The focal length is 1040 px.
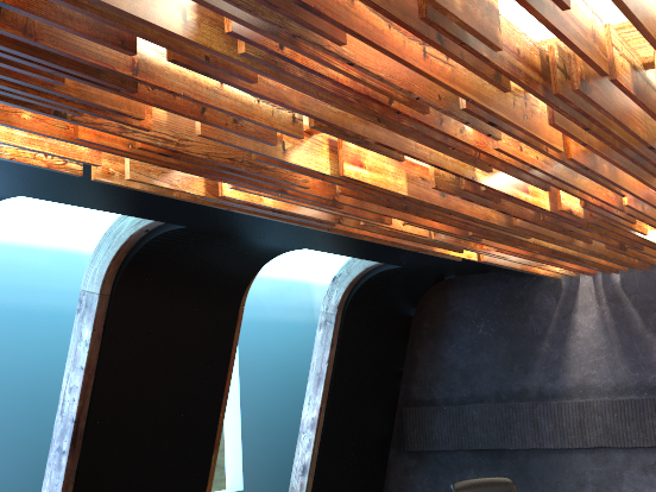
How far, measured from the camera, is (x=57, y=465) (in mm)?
7048

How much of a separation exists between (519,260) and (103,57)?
626 cm

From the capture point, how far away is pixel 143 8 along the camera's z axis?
2.75m

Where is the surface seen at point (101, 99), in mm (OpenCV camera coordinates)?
(-776, -503, 3526)

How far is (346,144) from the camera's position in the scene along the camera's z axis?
496cm

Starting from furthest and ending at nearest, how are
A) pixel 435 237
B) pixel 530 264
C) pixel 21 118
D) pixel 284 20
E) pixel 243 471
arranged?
pixel 243 471, pixel 530 264, pixel 435 237, pixel 21 118, pixel 284 20

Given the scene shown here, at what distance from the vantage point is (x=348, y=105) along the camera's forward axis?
12.4 ft

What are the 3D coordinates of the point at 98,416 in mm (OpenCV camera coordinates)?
(-1568, 1157, 7166)

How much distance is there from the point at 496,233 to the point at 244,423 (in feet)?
13.7

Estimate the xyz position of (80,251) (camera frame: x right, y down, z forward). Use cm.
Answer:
(-206, 4, 862)

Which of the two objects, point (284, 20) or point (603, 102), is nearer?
point (284, 20)

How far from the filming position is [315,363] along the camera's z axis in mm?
9947

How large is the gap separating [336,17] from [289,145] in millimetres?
1790

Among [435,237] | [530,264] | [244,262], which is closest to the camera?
[435,237]

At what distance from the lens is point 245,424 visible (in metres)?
10.5

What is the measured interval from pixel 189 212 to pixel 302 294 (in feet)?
18.0

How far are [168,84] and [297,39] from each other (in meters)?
0.56

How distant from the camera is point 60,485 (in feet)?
23.0

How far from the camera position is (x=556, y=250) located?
8223 millimetres

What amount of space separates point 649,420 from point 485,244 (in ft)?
11.3

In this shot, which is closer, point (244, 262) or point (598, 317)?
point (244, 262)

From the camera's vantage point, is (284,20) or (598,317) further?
(598,317)

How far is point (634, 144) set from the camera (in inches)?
184
